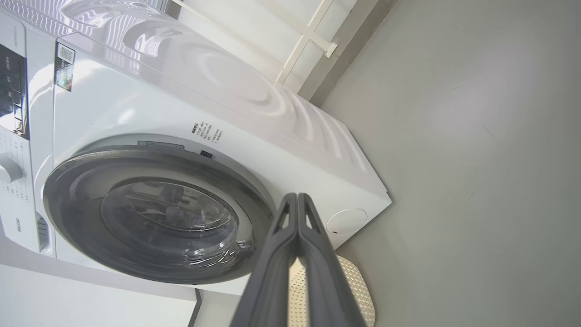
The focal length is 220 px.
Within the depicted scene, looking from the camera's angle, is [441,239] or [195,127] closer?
[195,127]

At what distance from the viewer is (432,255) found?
0.418 metres

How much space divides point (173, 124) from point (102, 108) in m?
0.104

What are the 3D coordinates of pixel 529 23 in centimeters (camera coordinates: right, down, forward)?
(48.0, -27.9, 40.9)

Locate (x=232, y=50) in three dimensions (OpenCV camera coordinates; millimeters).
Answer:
(-271, -527, 1035)

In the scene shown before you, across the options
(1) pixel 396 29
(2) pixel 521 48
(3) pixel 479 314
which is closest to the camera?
(3) pixel 479 314

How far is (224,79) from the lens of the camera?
1.548 feet

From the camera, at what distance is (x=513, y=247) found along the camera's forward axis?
1.047 feet

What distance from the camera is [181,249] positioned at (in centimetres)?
58.6

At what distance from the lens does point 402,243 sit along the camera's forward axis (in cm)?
48.1

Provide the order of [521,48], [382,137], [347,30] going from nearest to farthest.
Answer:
[521,48]
[382,137]
[347,30]

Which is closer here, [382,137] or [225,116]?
[225,116]

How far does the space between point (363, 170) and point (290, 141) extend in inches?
8.98

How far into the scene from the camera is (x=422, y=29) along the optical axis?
687 millimetres

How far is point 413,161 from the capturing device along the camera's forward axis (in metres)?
0.537

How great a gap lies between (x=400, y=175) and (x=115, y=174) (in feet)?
1.991

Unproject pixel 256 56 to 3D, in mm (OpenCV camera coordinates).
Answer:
(-163, -510, 1059)

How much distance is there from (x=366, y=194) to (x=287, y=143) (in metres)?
0.215

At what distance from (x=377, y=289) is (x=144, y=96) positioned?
1.934 ft

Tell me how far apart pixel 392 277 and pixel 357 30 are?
0.927m

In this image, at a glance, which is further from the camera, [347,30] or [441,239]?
[347,30]

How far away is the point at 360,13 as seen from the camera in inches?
37.61

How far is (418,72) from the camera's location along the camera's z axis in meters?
0.635
